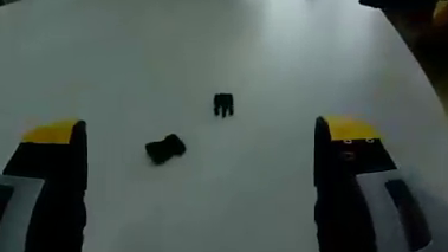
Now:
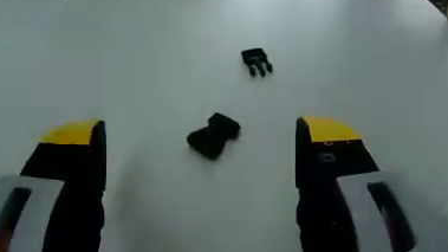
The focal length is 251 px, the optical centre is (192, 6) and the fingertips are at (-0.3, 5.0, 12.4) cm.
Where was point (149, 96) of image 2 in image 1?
[132, 112]
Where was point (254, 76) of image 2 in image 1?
[217, 115]
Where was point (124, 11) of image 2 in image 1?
[142, 42]
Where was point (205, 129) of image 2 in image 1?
[159, 142]
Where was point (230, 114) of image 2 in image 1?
[182, 137]
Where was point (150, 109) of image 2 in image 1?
[129, 121]
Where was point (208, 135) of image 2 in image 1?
[160, 147]
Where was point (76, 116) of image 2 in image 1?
[62, 117]
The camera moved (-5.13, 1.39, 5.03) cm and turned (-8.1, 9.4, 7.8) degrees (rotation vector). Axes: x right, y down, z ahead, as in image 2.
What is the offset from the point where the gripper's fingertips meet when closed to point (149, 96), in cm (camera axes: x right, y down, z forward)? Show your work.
Same point in image 1: (132, 112)
Lens distortion: large, but it has little effect on this depth
Corrected for the turn = (132, 112) rotated by (8.1, -9.4, -7.8) degrees = (104, 86)
Disparity in x = 104 - 149 = -45 px
Pixels from centre = 104 - 192 = -88 px
Depth = (focal length × move right - pixels from centre × move ahead) / disparity = (251 × (-5.13) - (-88) × 5.03) / (-45) = (-1287.63 - (-442.64)) / (-45) = -844.99 / (-45) = 18.8 cm
Right of the camera ≈ -3.4 cm
Down from the camera ≈ 7.1 cm
Offset = (right, down, depth) - fingertips = (-3.4, 7.1, 18.8) - (-0.3, 5.0, 12.4) = (-3.1, 2.1, 6.4) cm
Between the fingers? no
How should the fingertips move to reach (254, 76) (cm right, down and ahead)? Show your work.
Same point in image 1: (217, 115)
Lens distortion: small
Corrected for the turn = (217, 115) rotated by (8.1, -9.4, -7.8) degrees = (187, 73)
Disparity in x = 187 - 254 = -67 px
Pixels from centre = 187 - 192 = -5 px
Depth = (focal length × move right - pixels from centre × move ahead) / disparity = (251 × (-5.13) - (-5) × 5.03) / (-67) = (-1287.63 - (-25.15)) / (-67) = -1262.48 / (-67) = 18.8 cm
Right of the camera ≈ 4.9 cm
Down from the camera ≈ 5.5 cm
Offset = (right, down, depth) - fingertips = (4.9, 5.5, 18.8) - (-0.3, 5.0, 12.4) = (5.2, 0.5, 6.4) cm
Between the fingers? no
